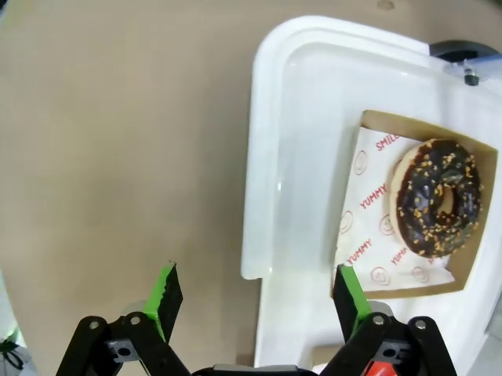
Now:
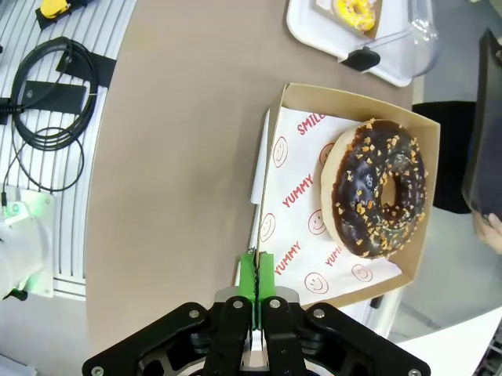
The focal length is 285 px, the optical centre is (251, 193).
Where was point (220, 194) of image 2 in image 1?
[181, 255]
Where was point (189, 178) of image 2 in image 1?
[117, 230]
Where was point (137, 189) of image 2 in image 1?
[46, 251]
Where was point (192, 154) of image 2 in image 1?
[112, 182]
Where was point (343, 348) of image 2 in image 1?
on the gripper
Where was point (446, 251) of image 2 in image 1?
out of view
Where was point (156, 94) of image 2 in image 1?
[42, 81]
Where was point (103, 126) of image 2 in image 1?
out of view
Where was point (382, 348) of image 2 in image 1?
on the gripper
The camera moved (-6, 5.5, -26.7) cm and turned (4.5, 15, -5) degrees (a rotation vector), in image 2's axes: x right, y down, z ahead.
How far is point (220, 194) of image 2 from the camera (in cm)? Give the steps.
Match in image 1: (181, 255)
Lens distortion: small
Corrected for the turn = (181, 255) rotated by (-4.5, -15, 5) degrees = (85, 277)
Parallax in x = 85 - 220 = -135 px
Pixels from centre = 85 - 251 = -166 px
Depth = (focal length * move right - pixels from centre * move ahead) / parallax = (285 * (-6) - (-166) * (-26.7)) / (-135) = (-1710 - 4432.2) / (-135) = -6142.2 / (-135) = 45.5 cm
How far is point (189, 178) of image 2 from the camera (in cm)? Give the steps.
Match in image 1: (117, 230)
Lens distortion: too large to triangulate
Depth by eye: about 43.5 cm
